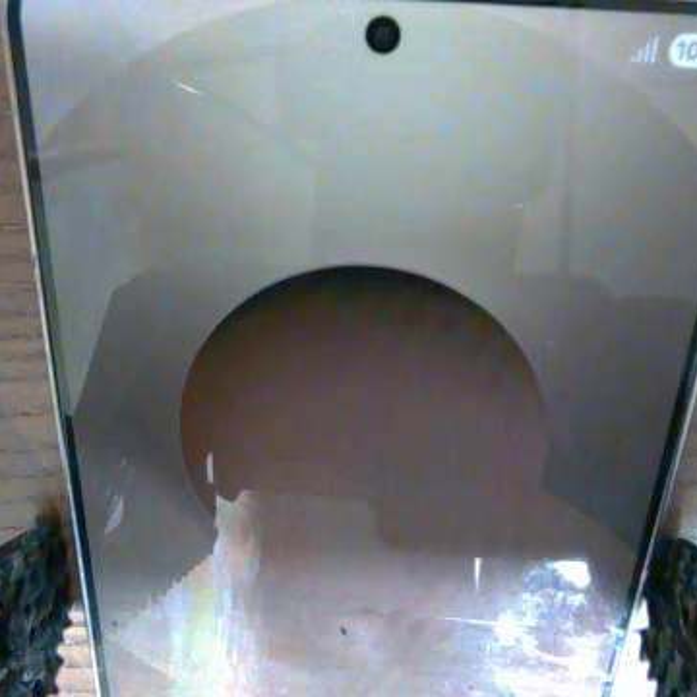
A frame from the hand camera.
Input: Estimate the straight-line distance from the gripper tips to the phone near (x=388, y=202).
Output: Around 5.6 cm
